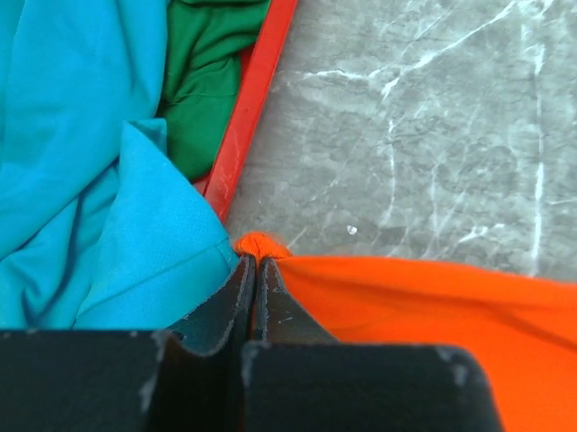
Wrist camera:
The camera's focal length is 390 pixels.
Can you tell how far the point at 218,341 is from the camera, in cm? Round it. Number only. 7
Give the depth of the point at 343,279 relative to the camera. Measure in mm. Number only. 234
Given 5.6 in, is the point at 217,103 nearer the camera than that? No.
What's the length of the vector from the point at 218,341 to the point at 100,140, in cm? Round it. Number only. 18
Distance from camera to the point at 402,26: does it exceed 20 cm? Yes.
